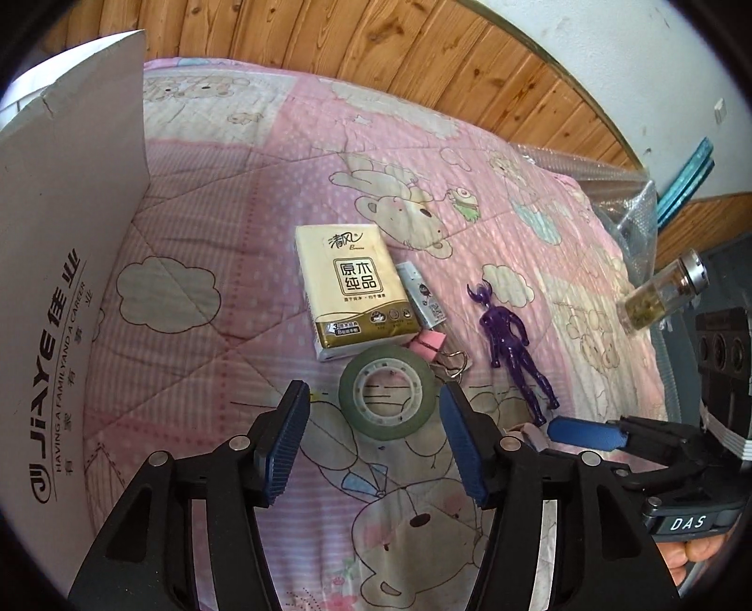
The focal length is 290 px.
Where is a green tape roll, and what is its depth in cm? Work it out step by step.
Position in the image: (403, 361)
Edge pixels: (387, 345), (387, 440)
Apparent size = 440 - 345 = 95 px
Physical size ≈ 4.8 cm
Distance from the camera = focal length * physical size / apparent size = 290 * 4.8 / 95 = 14.7 cm
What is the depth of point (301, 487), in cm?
11.4
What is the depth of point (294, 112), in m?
0.255
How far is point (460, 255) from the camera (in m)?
0.233
